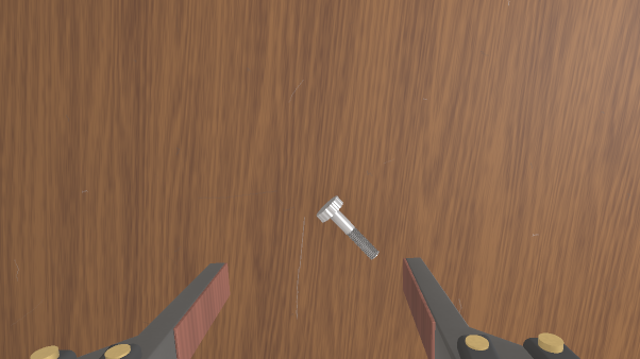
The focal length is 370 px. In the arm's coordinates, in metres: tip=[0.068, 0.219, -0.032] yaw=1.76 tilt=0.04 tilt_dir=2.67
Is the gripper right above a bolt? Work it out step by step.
Bolt: at (346, 225)
Where the gripper would land: (320, 229)
Offset right in the image ≈ 0.012 m
Offset up in the image ≈ 0.004 m
Image right, in the arm's axes = (cos(yaw), sin(yaw)) = (cos(1.76), sin(1.76)) = (-0.188, 0.982)
Image up, in the arm's axes = (-sin(yaw), cos(yaw)) = (-0.982, -0.188)
Move = offset right × image right + offset up × image up = 0.012 × (-0.188, 0.982) + 0.004 × (-0.982, -0.188) = (-0.006, 0.011) m
Target = tip + move = (0.068, 0.219) + (-0.006, 0.011) = (0.062, 0.230) m
Distance to move = √((-0.006)² + 0.011²) = 0.013 m
Lined up (within 0.02 m)? 0.013 < 0.02, so yes
